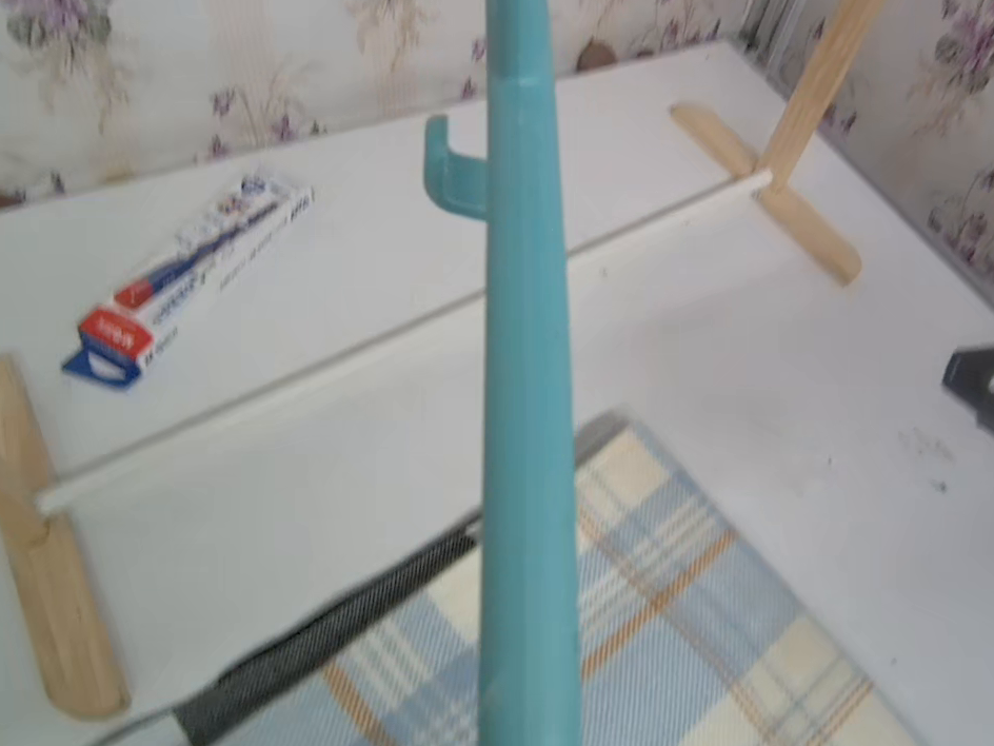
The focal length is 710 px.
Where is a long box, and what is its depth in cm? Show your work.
Location: (190, 285)
Edge pixels: (81, 378), (277, 178)
Size in the image = √((277 - 81)² + (378 - 178)²) = 280 px
True size ≈ 19.0 cm
Distance = focal length · true size / size in the image = 710 · 19.0 / 280 = 48.2 cm
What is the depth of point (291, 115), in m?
0.601
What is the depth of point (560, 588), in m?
0.077
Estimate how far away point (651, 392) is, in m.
0.505
